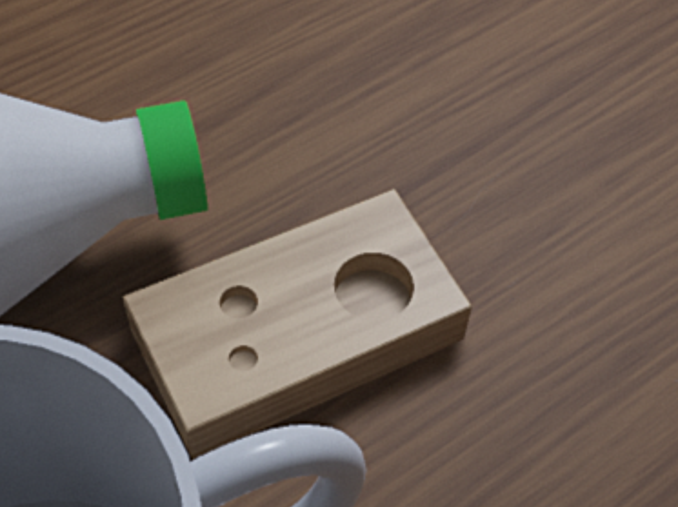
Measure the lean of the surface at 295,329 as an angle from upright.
90°.
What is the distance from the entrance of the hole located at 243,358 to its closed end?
0.3 cm.
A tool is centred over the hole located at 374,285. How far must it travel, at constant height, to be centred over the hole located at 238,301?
3.6 cm.
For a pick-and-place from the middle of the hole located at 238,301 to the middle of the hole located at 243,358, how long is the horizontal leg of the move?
1.7 cm.
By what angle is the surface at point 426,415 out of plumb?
90°.
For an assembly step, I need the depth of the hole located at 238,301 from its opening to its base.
0.5 cm.
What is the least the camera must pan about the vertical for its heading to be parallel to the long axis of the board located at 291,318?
61°.
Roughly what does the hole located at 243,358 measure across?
0.8 cm.
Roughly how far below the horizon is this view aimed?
56°.
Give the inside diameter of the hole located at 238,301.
1.0 cm.
